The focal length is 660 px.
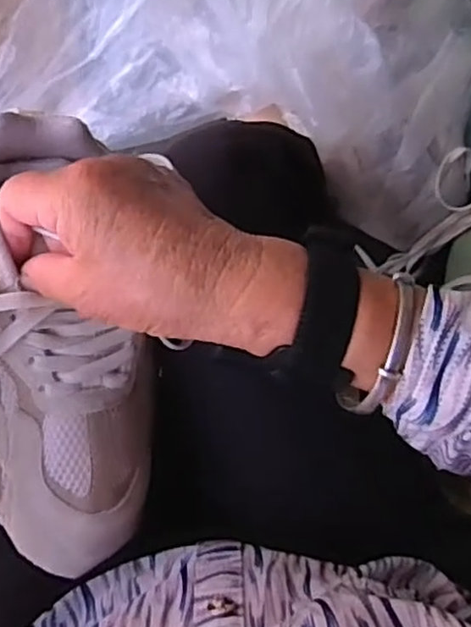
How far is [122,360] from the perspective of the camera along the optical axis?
1.153 ft

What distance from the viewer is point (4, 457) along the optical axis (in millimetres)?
355

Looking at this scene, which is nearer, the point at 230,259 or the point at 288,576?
the point at 230,259

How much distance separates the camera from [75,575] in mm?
368

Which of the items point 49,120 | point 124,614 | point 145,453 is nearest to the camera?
point 124,614

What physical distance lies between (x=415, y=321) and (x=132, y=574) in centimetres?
20.4

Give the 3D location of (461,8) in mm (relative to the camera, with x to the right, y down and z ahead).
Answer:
(236, -321, 701)

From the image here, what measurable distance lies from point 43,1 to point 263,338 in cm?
60.5

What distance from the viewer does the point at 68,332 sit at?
332 millimetres

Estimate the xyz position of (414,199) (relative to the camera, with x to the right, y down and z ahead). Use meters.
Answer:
(0.190, -0.122, 0.716)

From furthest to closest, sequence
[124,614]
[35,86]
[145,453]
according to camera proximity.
[35,86], [145,453], [124,614]

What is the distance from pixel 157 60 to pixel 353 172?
258 mm

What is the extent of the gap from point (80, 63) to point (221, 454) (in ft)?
1.770

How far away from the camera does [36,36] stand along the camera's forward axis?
725mm

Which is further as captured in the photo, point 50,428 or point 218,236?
point 50,428

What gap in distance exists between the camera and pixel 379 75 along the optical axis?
0.637 meters

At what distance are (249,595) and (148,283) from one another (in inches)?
6.18

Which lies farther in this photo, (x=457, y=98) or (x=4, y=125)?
(x=457, y=98)

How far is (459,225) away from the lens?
0.709 metres

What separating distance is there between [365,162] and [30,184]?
487 mm

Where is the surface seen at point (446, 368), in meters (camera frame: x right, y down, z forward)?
(0.082, 0.021, 0.265)

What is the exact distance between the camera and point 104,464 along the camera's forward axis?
34.2 centimetres

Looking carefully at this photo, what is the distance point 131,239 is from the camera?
0.260 meters
